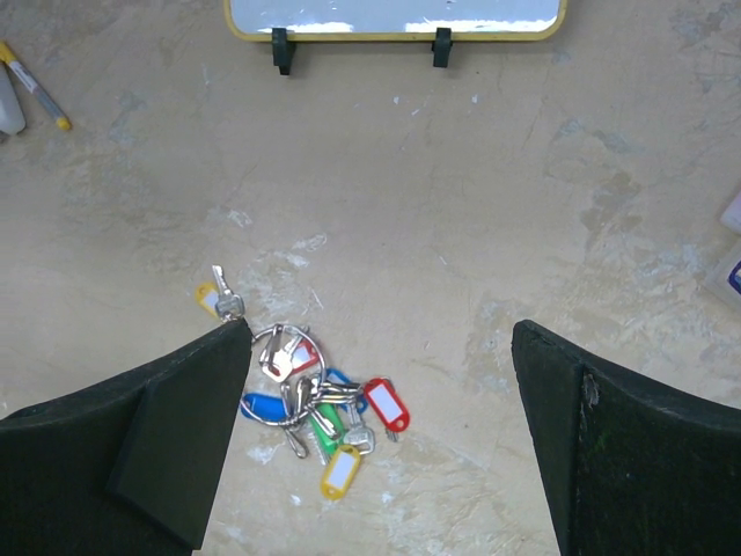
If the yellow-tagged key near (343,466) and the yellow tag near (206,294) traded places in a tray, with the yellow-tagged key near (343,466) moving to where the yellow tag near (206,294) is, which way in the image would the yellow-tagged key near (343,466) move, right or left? left
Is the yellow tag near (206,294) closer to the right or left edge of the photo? left
